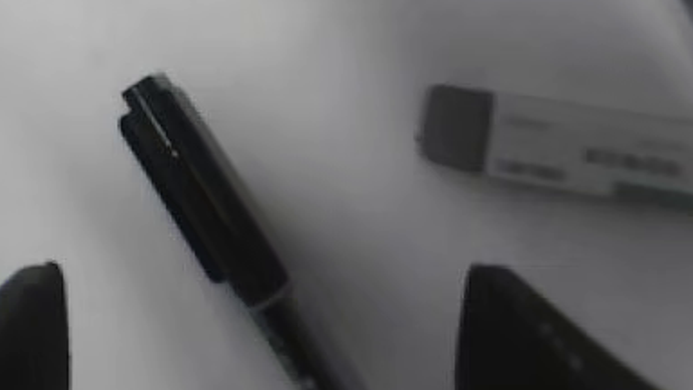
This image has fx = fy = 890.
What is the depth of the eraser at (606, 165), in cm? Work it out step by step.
Actual size ≈ 1.6 cm
Opposite edges: (602, 198), (615, 112)
Size in the image = sqrt((615 - 602)^2 + (198 - 112)^2) = 87 px
Depth = focal length * actual size / size in the image = 890 * 1.6 / 87 = 16.4 cm
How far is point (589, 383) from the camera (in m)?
0.087
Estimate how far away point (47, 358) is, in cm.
10.9
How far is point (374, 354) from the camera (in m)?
0.179
